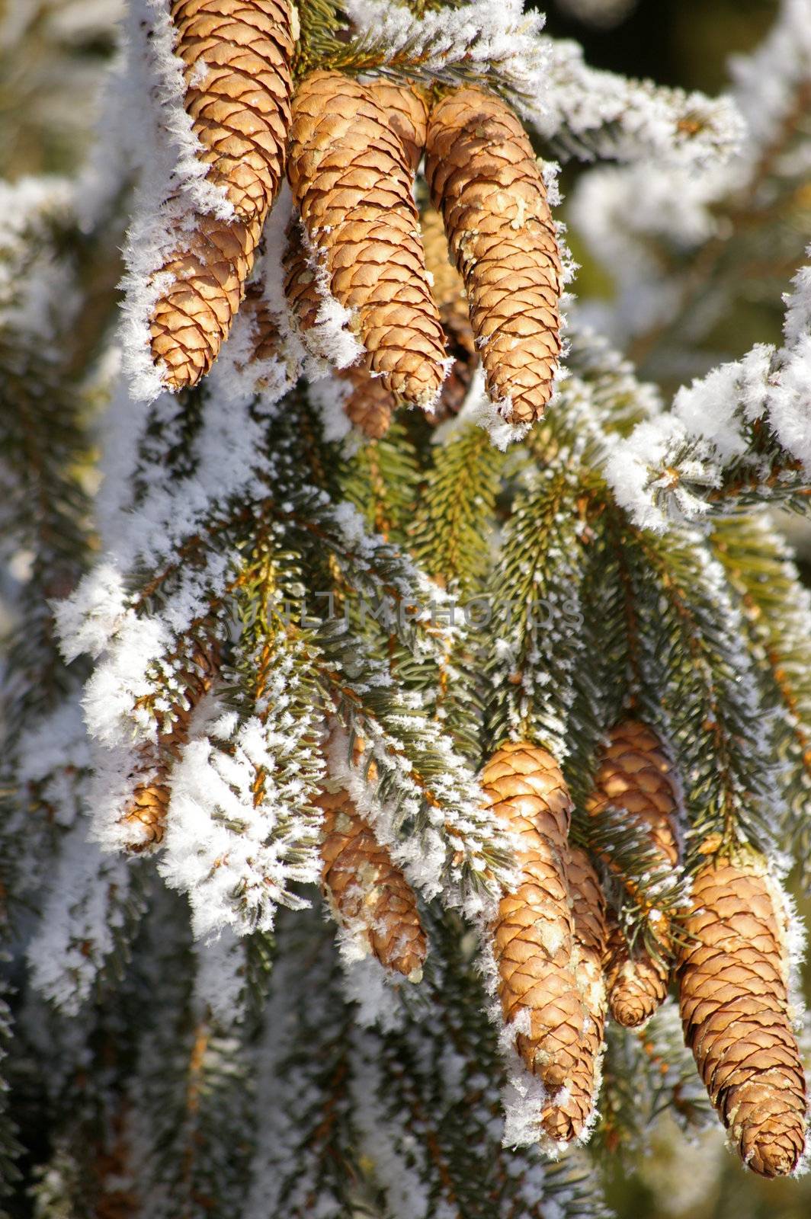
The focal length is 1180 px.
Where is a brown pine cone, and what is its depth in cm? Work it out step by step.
Position in the image: (540, 929)
Endpoints: (522, 743), (559, 1137)
Size in the image = √((559 − 522)² + (1137 − 743)²) = 396 px
Actual size ≈ 12.3 cm
Distance = focal length × actual size / size in the image = 1180 × 12.3 / 396 = 36.7 cm
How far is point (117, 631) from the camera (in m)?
0.391
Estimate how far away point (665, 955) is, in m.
0.402
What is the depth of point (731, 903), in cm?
40.6
